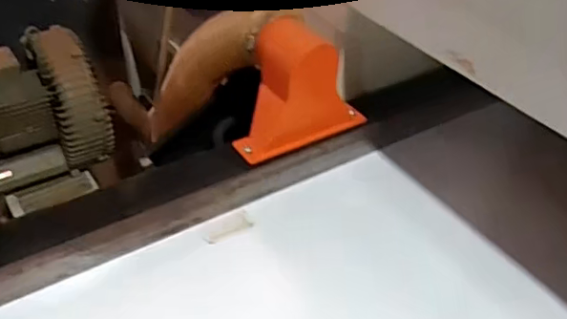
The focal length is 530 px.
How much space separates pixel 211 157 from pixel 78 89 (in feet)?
2.564

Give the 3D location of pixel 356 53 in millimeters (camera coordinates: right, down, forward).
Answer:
(104, -151, 761)

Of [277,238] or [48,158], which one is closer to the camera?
[277,238]

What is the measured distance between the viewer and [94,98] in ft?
4.359

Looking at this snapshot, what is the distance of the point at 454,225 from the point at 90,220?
422mm

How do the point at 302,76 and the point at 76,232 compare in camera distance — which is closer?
the point at 76,232

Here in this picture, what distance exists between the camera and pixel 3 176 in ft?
4.474

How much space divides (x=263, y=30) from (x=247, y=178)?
0.183 metres

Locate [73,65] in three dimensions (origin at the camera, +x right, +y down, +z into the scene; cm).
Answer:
(-52.5, -23.5, 133.1)

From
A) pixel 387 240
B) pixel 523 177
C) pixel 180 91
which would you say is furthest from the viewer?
pixel 180 91

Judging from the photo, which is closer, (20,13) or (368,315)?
(368,315)

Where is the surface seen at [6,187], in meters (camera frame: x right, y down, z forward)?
(-0.712, 0.072, 1.370)

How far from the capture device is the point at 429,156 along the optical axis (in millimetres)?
840

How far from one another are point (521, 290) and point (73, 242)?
1.594 ft

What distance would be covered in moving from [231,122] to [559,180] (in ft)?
1.546

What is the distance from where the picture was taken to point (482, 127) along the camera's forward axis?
780 millimetres

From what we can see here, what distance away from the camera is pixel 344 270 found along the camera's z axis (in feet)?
2.080

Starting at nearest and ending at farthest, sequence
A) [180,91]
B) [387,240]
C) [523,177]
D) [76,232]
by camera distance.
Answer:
[76,232] < [387,240] < [523,177] < [180,91]

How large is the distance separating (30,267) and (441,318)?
43.7 cm

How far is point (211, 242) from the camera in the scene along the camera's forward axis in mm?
632

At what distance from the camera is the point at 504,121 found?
2.490 feet

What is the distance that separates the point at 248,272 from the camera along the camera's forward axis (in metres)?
0.631

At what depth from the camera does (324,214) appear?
65.7cm
